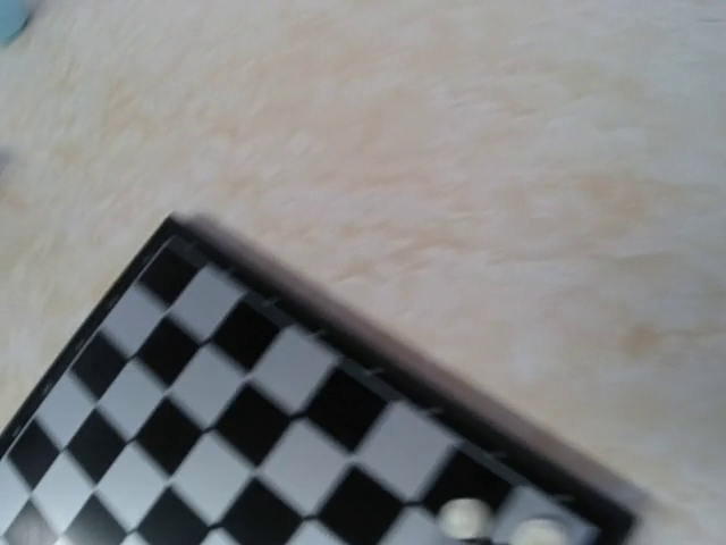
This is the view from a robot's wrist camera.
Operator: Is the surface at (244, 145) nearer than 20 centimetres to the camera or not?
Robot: No.
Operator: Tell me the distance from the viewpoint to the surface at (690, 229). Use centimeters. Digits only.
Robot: 25.7
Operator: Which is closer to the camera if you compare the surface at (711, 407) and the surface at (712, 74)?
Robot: surface at (711, 407)
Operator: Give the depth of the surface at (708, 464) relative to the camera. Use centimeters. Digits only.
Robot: 21.3
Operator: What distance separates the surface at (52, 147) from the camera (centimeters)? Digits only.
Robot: 41.9
